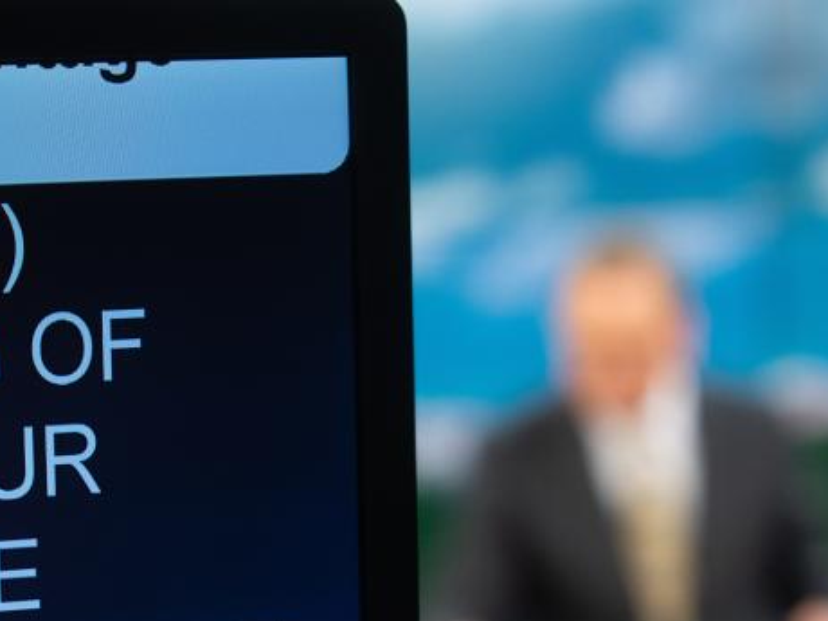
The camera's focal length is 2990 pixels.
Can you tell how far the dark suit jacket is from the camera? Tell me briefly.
Approximately 423 cm.

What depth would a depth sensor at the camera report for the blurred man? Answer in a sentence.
It's 427 cm away.

